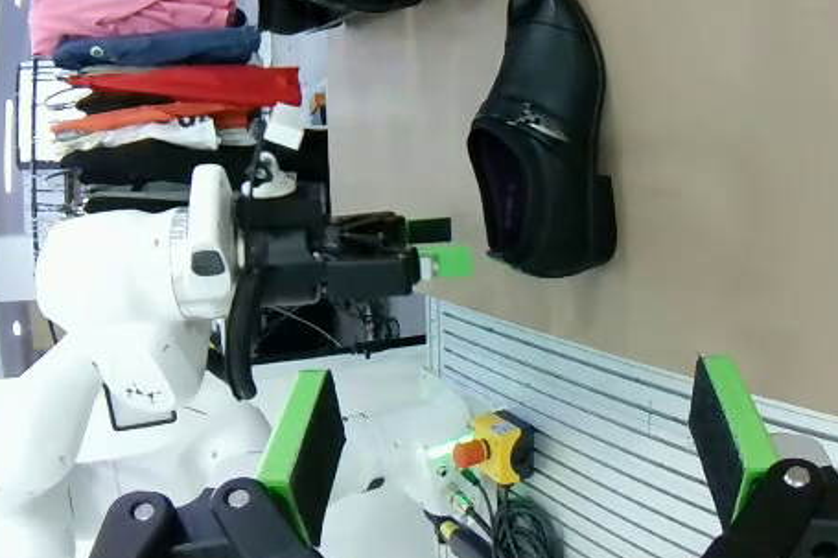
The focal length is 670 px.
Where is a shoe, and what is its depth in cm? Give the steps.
Pixel: (547, 199)
Edges: (472, 125), (599, 116)
Size in the image = √((599 - 472)² + (125 - 116)²) = 127 px
Physical size ≈ 10.3 cm
Distance from the camera = focal length × physical size / size in the image = 670 × 10.3 / 127 = 54.3 cm
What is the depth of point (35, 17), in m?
1.773
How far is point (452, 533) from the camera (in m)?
1.020
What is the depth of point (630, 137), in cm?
52.3
